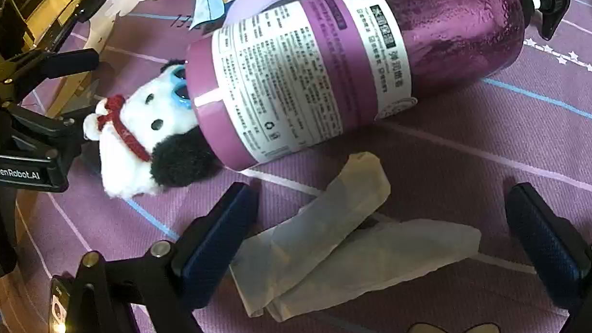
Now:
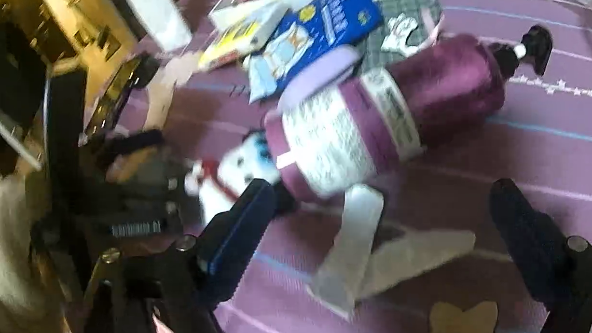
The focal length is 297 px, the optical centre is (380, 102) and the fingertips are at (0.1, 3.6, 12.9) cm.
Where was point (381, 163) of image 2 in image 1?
[350, 116]
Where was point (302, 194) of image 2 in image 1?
[228, 151]
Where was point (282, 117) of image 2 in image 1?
[213, 35]
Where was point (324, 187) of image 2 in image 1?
[262, 144]
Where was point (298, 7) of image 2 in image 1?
out of view
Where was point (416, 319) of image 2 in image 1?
out of view
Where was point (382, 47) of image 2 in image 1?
out of view
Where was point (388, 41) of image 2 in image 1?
out of view
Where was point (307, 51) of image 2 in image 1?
out of view
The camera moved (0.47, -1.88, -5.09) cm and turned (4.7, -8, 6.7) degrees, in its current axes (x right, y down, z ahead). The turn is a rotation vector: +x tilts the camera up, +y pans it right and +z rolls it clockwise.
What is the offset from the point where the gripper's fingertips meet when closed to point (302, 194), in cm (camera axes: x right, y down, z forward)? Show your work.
In image 1: (228, 151)
Lens distortion: too large to triangulate
Estimated depth ~ 14.3 cm
Right of the camera ~ -4.0 cm
Down from the camera ~ 4.7 cm
From the fingertips = (right, down, depth) - fingertips = (-4.0, 4.7, 14.3) - (0.1, 3.6, 12.9) = (-4.1, 1.1, 1.4) cm
Between the fingers? maybe
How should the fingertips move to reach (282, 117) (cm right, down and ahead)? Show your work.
In image 1: (213, 35)
Lens distortion: too large to triangulate
Estimated depth ~ 15.2 cm
Right of the camera ~ -5.2 cm
Down from the camera ~ 0.8 cm
From the fingertips = (right, down, depth) - fingertips = (-5.2, 0.8, 15.2) - (0.1, 3.6, 12.9) = (-5.3, -2.8, 2.3) cm
Between the fingers? no
